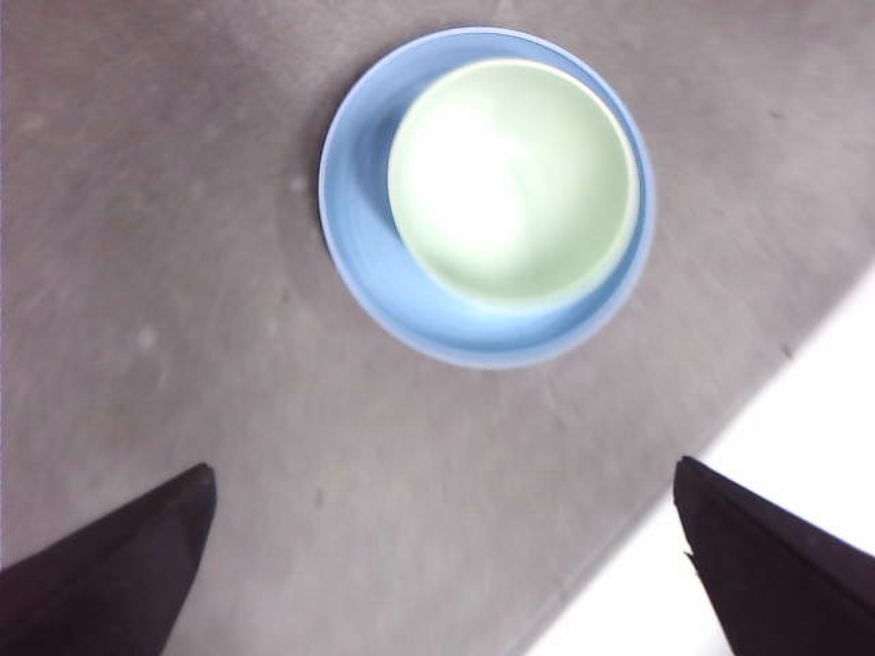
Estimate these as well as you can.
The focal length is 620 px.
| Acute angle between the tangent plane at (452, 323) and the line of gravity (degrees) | 70 deg |
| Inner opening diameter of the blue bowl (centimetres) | 19.5 cm |
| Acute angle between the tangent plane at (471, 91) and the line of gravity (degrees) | 15 deg |
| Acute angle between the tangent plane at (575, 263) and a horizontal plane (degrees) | 59 deg |
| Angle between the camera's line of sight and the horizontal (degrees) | 82 deg |
